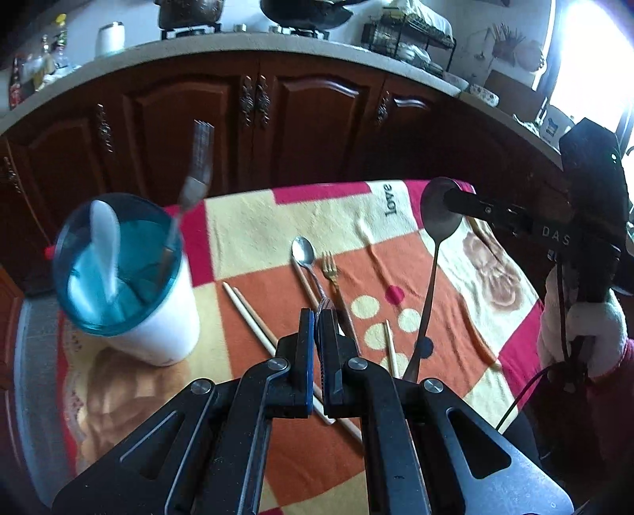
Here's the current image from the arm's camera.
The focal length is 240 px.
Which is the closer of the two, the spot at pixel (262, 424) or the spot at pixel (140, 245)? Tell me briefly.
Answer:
Closer: the spot at pixel (262, 424)
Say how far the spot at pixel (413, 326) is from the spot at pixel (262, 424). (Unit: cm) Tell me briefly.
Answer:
Roughly 27.9 cm in a straight line.
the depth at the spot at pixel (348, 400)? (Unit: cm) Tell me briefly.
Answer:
6.8 cm.
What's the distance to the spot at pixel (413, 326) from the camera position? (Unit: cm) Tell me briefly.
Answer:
Close to 28.9 cm.
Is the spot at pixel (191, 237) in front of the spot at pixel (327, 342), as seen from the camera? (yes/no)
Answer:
No
